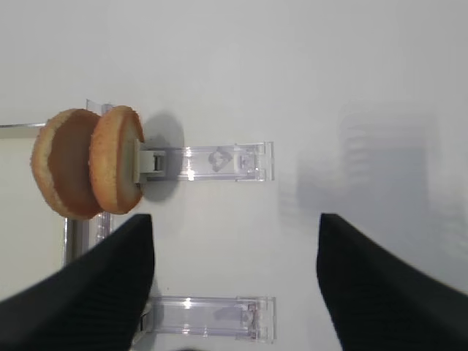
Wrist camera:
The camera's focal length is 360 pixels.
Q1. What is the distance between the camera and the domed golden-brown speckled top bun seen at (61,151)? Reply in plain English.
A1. The domed golden-brown speckled top bun seen at (61,151) sits about 27.3 centimeters away.

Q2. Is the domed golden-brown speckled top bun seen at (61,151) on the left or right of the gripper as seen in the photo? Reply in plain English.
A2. Going by the photo, left.

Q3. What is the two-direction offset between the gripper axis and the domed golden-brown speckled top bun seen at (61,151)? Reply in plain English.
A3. The in-plane displacement from the gripper axis to the domed golden-brown speckled top bun seen at (61,151) amounts to 13.1 centimeters to the left and 2.3 centimeters down.

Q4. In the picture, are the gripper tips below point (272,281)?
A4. No.

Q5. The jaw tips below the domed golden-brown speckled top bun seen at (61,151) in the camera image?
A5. Yes.

